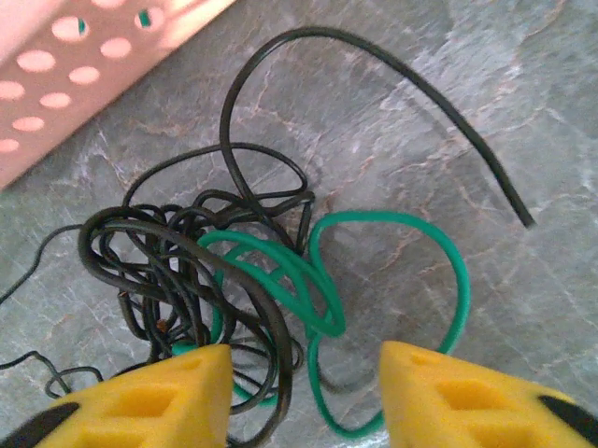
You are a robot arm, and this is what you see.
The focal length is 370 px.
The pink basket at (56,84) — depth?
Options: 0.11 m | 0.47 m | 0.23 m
0.11 m
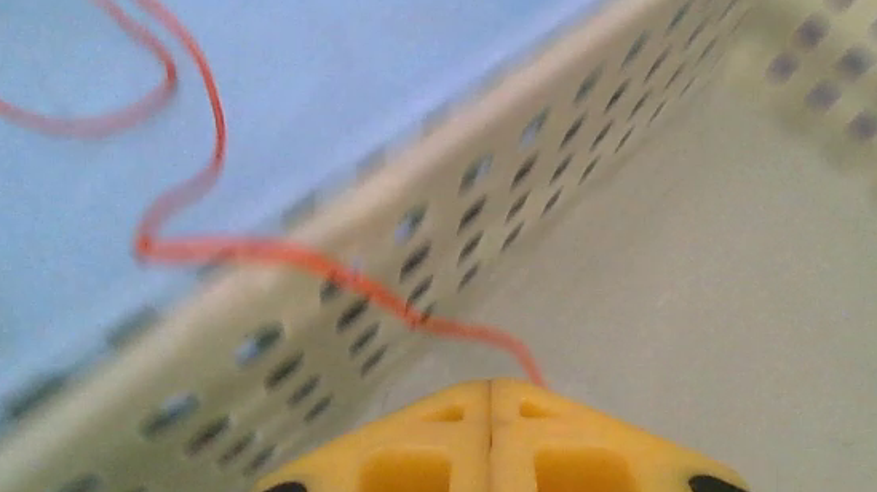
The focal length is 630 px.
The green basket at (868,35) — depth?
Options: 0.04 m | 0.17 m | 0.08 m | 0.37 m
0.17 m
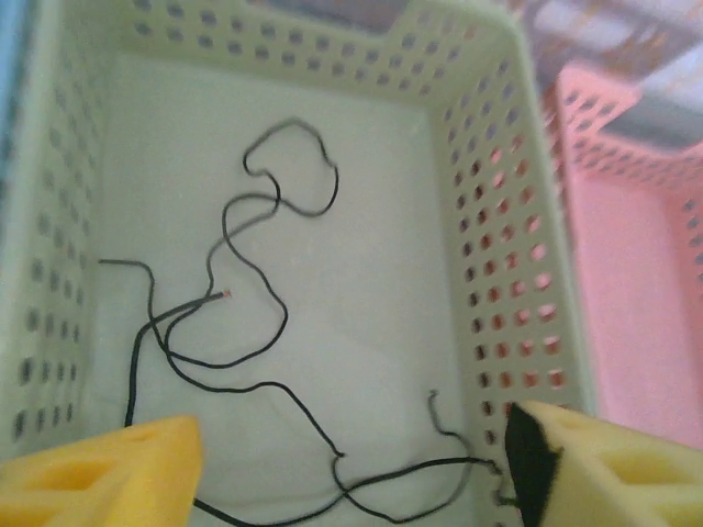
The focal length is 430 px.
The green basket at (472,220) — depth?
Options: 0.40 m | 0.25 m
0.25 m
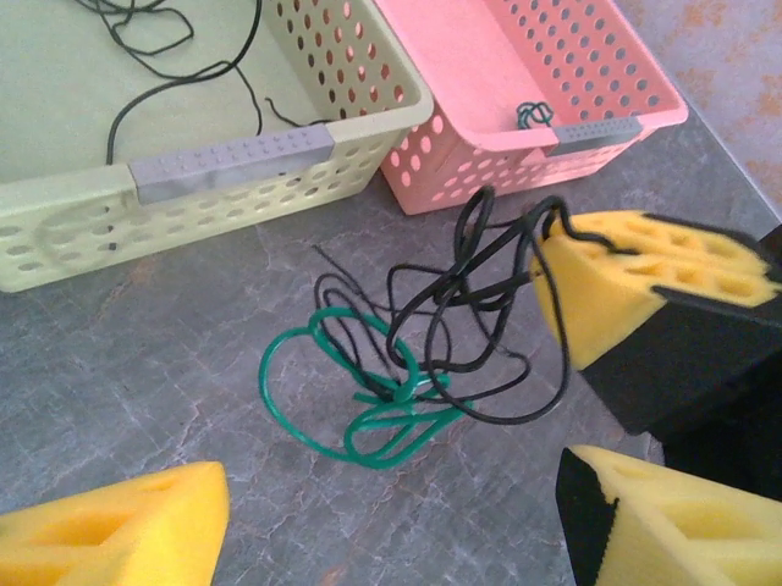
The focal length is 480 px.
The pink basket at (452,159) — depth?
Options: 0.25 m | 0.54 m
0.25 m
